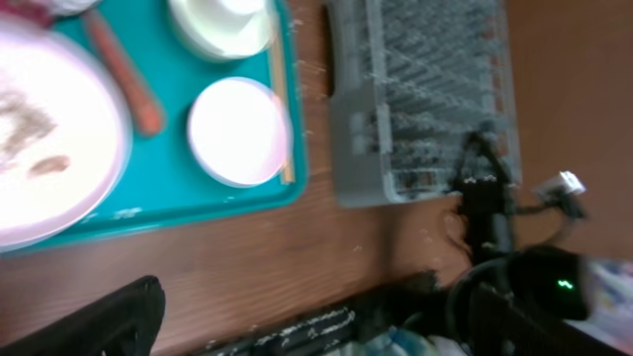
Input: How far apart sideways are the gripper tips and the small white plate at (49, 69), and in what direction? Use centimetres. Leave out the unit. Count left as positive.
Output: +23.6
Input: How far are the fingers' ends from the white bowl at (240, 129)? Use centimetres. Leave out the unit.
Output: 33.0
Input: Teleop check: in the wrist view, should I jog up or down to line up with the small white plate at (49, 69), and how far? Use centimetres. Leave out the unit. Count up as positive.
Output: +3.5
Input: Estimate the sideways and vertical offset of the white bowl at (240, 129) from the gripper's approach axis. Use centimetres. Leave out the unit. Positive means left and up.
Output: +9.5, -4.7
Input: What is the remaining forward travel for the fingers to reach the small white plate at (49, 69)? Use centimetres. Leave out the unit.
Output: 22.3
